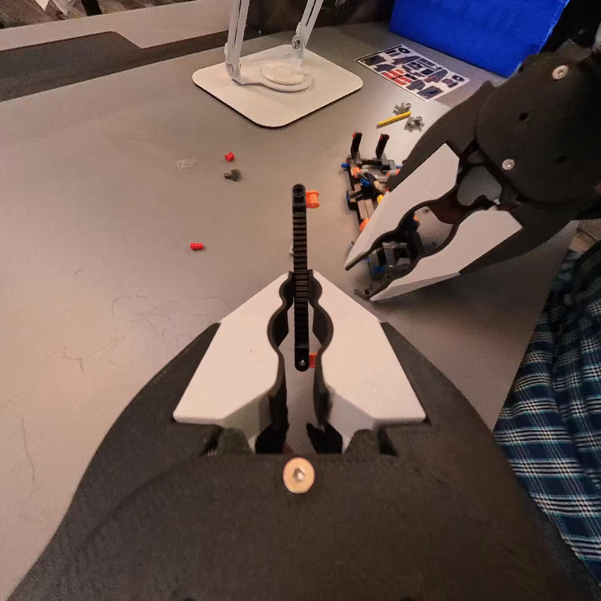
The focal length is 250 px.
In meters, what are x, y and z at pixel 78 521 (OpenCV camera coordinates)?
(-0.041, 0.041, 0.046)

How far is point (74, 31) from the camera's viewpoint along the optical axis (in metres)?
0.379

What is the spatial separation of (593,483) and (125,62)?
656 mm

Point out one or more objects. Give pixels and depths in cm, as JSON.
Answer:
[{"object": "yellow axle", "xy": [394, 118], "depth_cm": 36.1}, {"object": "black toothed rack", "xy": [299, 234], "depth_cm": 14.2}, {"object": "assembly", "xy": [370, 182], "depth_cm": 26.3}, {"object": "sticker sheet", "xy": [413, 71], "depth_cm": 45.6}, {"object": "orange connector", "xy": [313, 198], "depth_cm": 15.0}, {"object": "plaid sleeve", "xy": [552, 390], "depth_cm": 19.9}]

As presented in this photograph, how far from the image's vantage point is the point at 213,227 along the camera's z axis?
23.6cm

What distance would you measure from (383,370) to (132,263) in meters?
0.217

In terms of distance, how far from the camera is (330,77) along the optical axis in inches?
15.72

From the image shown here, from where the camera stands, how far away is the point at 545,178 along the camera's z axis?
13.7 cm

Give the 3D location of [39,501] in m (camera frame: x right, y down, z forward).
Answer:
(-0.139, 0.107, 0.134)

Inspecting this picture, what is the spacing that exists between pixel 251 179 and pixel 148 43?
13.47 inches

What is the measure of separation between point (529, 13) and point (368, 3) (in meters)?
0.294

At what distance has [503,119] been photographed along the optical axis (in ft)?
0.454

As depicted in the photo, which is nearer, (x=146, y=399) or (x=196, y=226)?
(x=146, y=399)

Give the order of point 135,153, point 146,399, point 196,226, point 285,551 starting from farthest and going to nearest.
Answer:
point 135,153 > point 196,226 > point 146,399 > point 285,551

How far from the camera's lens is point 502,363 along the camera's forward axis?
0.674 ft

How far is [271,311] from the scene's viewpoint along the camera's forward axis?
0.328ft

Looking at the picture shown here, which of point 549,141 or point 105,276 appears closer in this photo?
point 549,141

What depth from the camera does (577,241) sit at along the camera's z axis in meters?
0.294
